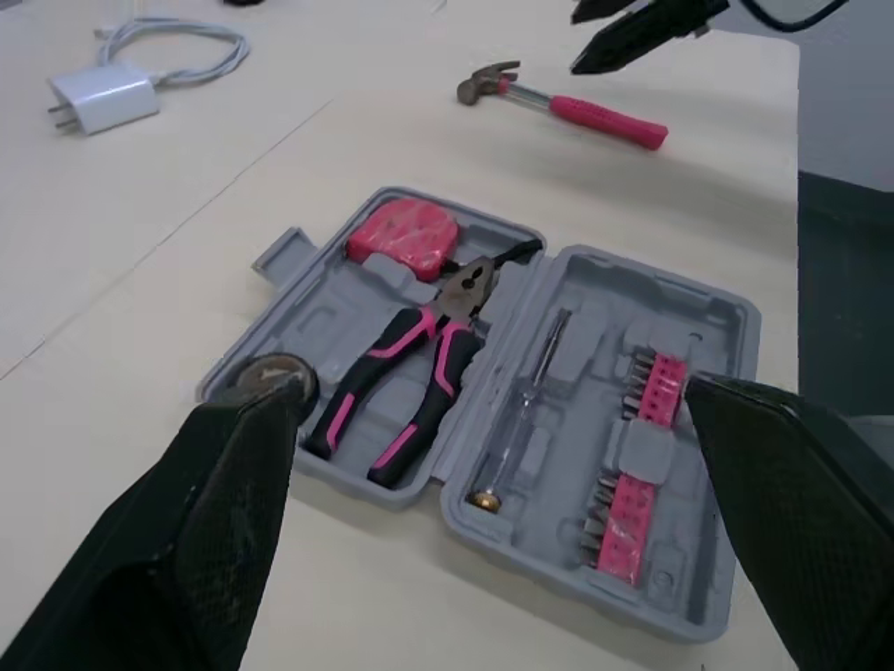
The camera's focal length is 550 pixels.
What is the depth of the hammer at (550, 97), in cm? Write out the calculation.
Actual size ≈ 17.4 cm
Edge pixels: (470, 78), (664, 125)
Apparent size = √((664 - 470)² + (125 - 78)²) = 200 px
Distance from the camera = focal length × actual size / apparent size = 550 × 17.4 / 200 = 47.9 cm
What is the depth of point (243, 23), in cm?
58.4
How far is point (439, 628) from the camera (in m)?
0.212
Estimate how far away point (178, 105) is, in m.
0.466
